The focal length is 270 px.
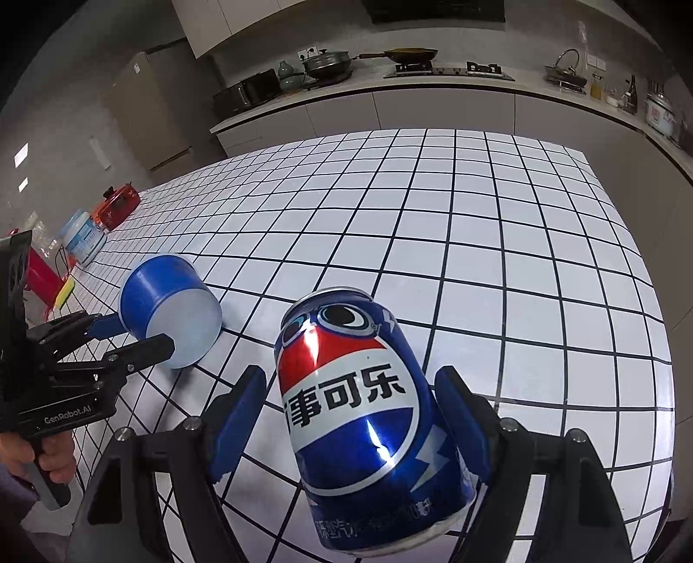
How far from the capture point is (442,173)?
260mm

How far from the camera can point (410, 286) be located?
182 mm

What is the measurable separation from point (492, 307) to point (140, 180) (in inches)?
119.53

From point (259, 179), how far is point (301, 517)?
16.61 inches

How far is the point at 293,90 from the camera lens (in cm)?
150.9

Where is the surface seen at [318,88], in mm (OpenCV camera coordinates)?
(-195, -1355, 1307)

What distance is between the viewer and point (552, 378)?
0.385 feet

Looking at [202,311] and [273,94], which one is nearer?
[202,311]

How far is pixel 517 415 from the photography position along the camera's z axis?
113 millimetres

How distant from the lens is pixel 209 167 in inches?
20.73

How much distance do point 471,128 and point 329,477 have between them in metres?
1.56

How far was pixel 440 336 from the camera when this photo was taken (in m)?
0.15

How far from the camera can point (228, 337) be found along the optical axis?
0.20m

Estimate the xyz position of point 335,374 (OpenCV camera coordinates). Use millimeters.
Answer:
(-5, 27, 93)

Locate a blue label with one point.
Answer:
(83, 237)

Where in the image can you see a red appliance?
(118, 206)

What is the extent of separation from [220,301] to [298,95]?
5.560 ft

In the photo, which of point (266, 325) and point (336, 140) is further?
point (336, 140)

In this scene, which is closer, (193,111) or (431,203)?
(431,203)
